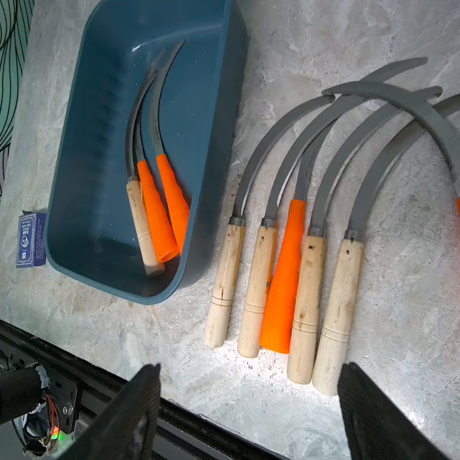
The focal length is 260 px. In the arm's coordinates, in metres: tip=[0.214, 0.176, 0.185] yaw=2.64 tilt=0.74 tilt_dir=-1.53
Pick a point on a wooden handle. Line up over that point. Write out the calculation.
Wooden handle: pixel (341, 300)
Where the gripper would land: (320, 315)
Error right in the picture ≈ 0.020 m
Error up in the picture ≈ 0.014 m
Picture right, in the arm's axes = (cos(yaw), sin(yaw)) = (cos(2.64), sin(2.64)) = (-0.877, 0.481)
Picture up, in the arm's axes = (-sin(yaw), cos(yaw)) = (-0.481, -0.877)
Move = error right × picture right + error up × picture up = 0.020 × (-0.877, 0.481) + 0.014 × (-0.481, -0.877) = (-0.024, -0.003) m
New position = tip + move = (0.214, 0.176) + (-0.024, -0.003) = (0.190, 0.173) m
Length of the move = √((-0.024)² + (-0.003)²) = 0.024 m
Lined up already (within 0.02 m)? 0.024 ≥ 0.02, so no
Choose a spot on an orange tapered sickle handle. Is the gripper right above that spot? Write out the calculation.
Orange tapered sickle handle: pixel (166, 247)
Where the gripper would land: (320, 315)
Error right in the picture ≈ -0.177 m
Error up in the picture ≈ 0.064 m
Picture right, in the arm's axes = (cos(yaw), sin(yaw)) = (cos(2.64), sin(2.64)) = (-0.877, 0.481)
Picture up, in the arm's axes = (-sin(yaw), cos(yaw)) = (-0.481, -0.877)
Move = error right × picture right + error up × picture up = -0.177 × (-0.877, 0.481) + 0.064 × (-0.481, -0.877) = (0.124, -0.141) m
New position = tip + move = (0.214, 0.176) + (0.124, -0.141) = (0.338, 0.035) m
Length of the move = √(0.124² + (-0.141)²) = 0.188 m
Lined up (within 0.02 m)? 0.188 ≥ 0.02, so no
